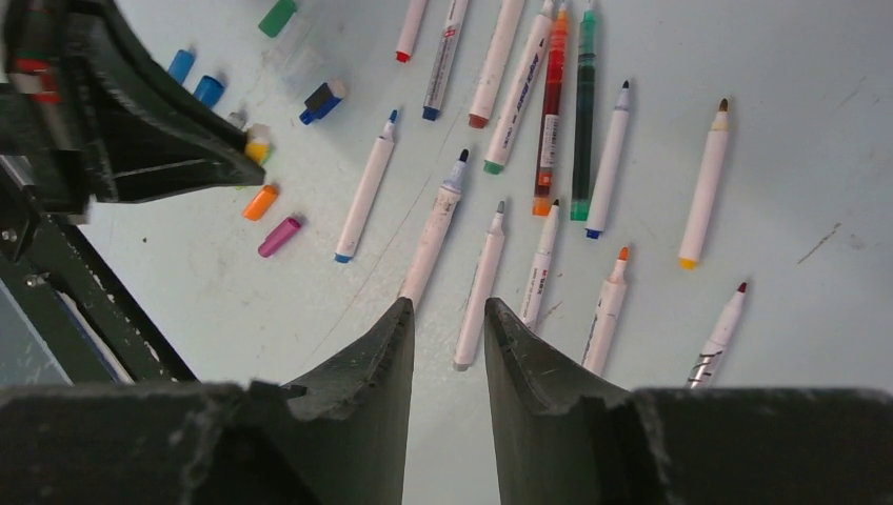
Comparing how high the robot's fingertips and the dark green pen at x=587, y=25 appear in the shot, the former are lower.
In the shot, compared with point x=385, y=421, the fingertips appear higher.
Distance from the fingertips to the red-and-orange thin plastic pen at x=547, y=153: 14.5 cm.
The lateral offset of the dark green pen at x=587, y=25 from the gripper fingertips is 7.6 cm to the right.
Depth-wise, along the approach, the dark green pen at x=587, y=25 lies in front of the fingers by 17.4 cm.
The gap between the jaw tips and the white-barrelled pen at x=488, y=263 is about 13.3 cm.
